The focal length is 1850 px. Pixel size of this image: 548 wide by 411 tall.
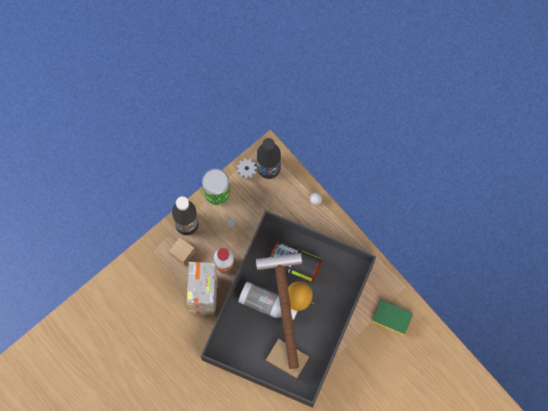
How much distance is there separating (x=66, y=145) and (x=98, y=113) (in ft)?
0.463

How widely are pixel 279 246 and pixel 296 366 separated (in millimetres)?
302

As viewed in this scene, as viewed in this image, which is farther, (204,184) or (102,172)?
(102,172)

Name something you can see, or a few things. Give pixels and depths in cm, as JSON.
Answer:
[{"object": "gear", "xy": [245, 172], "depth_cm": 468.7}, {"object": "can", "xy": [216, 187], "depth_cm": 457.6}]

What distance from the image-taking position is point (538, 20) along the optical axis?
18.977 feet

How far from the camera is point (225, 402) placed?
4.576 meters

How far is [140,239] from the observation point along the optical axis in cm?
467.2

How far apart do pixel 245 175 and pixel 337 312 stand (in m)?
0.419

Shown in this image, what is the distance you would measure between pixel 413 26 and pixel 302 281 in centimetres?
141.1

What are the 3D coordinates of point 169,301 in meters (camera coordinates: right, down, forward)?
(-0.261, 0.241, 4.635)

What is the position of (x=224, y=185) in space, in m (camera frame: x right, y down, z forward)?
(-0.122, -0.050, 4.577)

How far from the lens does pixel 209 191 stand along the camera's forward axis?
4575 mm

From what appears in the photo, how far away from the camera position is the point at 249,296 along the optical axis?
457.8 centimetres

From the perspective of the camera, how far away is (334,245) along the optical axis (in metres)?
4.646

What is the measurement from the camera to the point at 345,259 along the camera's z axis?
4655 millimetres

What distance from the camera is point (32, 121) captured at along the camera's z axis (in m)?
5.710

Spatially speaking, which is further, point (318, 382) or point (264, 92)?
point (264, 92)

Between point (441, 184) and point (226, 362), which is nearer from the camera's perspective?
point (226, 362)
